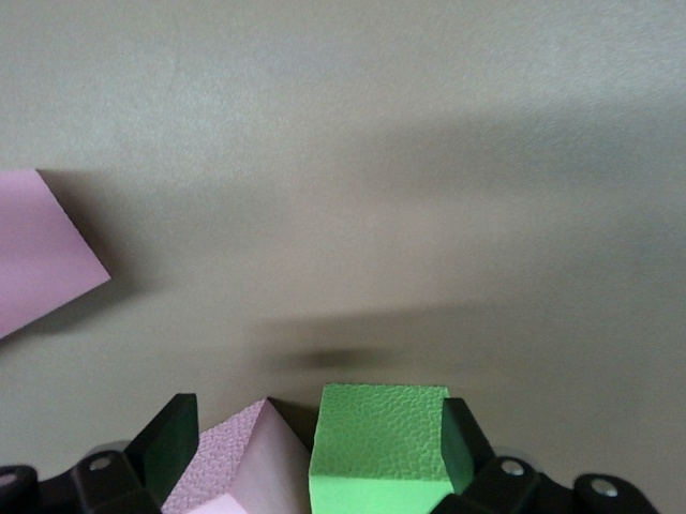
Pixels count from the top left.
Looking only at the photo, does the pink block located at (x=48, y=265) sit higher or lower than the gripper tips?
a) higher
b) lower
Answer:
a)
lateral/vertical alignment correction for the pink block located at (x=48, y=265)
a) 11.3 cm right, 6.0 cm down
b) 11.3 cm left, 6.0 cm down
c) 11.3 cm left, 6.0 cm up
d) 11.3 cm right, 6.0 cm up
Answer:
c)
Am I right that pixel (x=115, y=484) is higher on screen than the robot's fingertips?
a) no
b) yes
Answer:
a)
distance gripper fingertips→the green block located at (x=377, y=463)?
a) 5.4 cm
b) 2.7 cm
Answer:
b)
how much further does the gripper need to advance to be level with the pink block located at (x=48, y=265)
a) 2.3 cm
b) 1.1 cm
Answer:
b)
